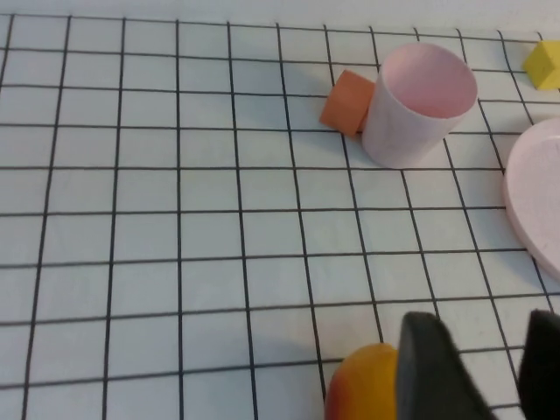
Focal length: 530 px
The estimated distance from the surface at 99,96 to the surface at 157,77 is 5.3 cm.
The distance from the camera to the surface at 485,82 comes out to 54.2 cm.
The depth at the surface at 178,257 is 38.4 cm.
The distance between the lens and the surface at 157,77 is 46.1 cm.
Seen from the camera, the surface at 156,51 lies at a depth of 47.7 cm.
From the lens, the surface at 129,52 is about 47.1 cm away.
